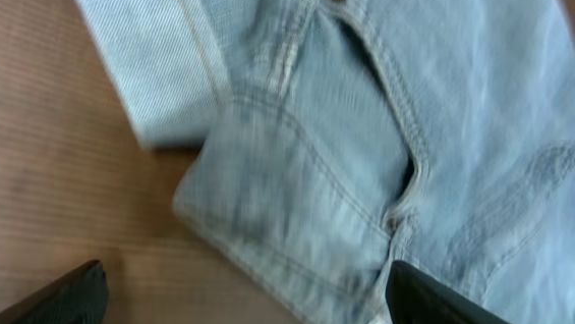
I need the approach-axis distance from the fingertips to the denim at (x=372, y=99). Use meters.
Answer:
Approximately 0.090 m.
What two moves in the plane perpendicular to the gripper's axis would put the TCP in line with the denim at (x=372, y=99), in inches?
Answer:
Move the gripper 2.4 in right and 1.1 in up.
